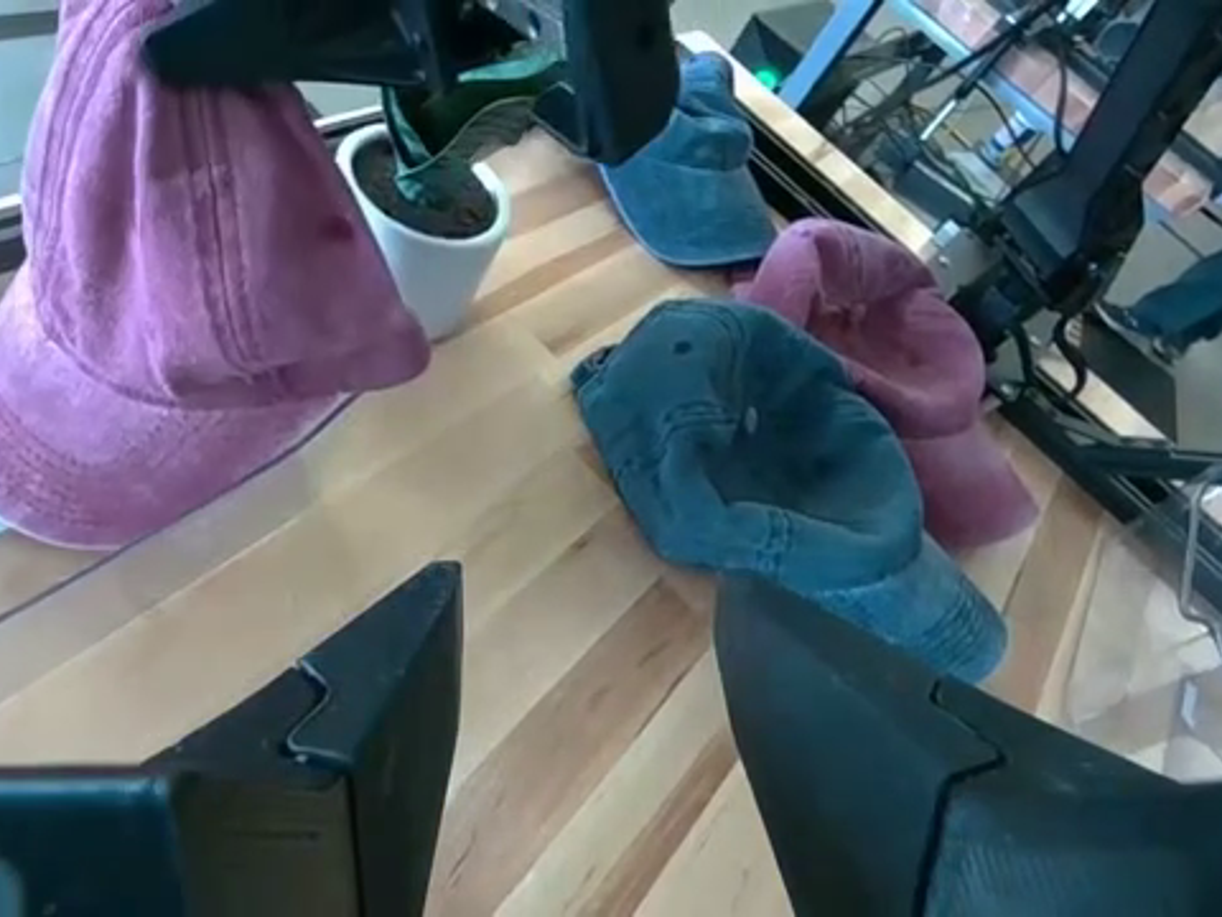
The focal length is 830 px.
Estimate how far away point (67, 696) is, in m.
0.305
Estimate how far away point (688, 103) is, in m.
0.658
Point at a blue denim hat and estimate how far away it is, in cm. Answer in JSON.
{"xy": [688, 199], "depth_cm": 60.9}
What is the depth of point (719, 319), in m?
0.459
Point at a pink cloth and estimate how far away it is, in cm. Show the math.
Position in the image: (841, 281)
Opposite edges: (790, 227), (1026, 523)
Span in the image = √((1026 - 790)² + (523 - 227)²) = 379 px
Actual span ≈ 25.8 cm
Distance = focal length · actual span / span in the image = 830 · 25.8 / 379 = 56.5 cm
